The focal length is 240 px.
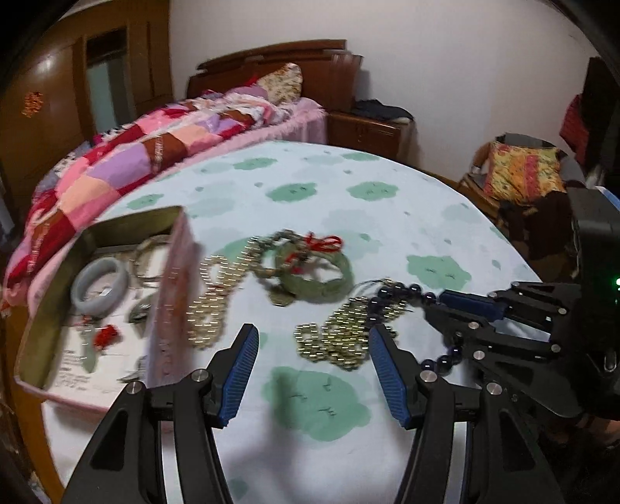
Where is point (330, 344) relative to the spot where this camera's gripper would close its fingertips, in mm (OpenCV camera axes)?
(12, 17, 26)

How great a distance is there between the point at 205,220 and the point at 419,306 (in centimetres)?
24.7

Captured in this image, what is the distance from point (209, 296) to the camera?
0.181m

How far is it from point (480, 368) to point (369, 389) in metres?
0.071

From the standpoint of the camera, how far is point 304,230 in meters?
0.248

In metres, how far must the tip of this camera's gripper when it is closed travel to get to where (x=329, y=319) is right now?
0.045

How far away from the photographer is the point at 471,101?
1.087 metres

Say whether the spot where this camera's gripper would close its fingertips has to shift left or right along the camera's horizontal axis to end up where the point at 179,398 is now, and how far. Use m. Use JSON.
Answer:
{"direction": "left", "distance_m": 0.043}

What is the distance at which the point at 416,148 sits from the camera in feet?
5.137

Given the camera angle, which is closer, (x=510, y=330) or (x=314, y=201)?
(x=510, y=330)

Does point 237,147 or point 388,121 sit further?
point 388,121

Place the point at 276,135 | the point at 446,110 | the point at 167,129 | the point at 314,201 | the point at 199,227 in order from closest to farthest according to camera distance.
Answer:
the point at 199,227 → the point at 314,201 → the point at 167,129 → the point at 276,135 → the point at 446,110

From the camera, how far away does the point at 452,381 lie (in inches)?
5.13

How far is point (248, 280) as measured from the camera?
0.201m

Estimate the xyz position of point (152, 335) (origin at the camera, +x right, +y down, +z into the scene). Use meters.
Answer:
(-0.092, 0.039, 0.111)

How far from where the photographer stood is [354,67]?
121.8 centimetres

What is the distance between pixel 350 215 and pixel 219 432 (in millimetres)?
244

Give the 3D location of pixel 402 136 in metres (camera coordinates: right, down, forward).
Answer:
(0.580, -0.844, 1.297)

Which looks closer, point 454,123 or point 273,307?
point 273,307

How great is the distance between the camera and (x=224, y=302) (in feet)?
0.597

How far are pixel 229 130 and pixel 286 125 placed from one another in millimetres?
359

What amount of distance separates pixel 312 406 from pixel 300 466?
4.0cm

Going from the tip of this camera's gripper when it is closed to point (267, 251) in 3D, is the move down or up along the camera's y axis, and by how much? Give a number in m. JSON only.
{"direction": "up", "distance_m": 0.050}

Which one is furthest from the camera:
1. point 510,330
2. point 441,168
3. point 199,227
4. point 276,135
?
point 441,168

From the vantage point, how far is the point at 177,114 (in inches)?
38.58

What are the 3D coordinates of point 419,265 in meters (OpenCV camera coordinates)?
(0.102, -0.002, 0.211)

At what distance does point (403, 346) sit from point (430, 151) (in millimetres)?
1861
